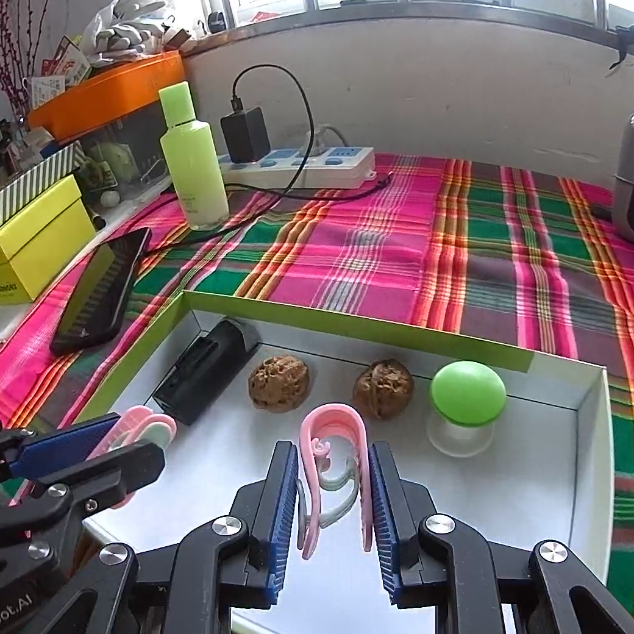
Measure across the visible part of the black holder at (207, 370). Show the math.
Actual span ≈ 3.1 cm
Edge pixels: (183, 352), (224, 388)
Apparent span = √((224 − 183)² + (388 − 352)²) = 55 px
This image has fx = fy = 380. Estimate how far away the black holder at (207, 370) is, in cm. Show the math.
Depth = focal length × actual span ÷ apparent span = 380 × 3.1 ÷ 55 = 21.4 cm
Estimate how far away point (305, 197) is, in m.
0.342
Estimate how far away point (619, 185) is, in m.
0.237
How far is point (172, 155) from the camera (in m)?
0.293
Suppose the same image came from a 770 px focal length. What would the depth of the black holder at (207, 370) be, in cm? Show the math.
Depth = focal length × actual span ÷ apparent span = 770 × 3.1 ÷ 55 = 43.4 cm
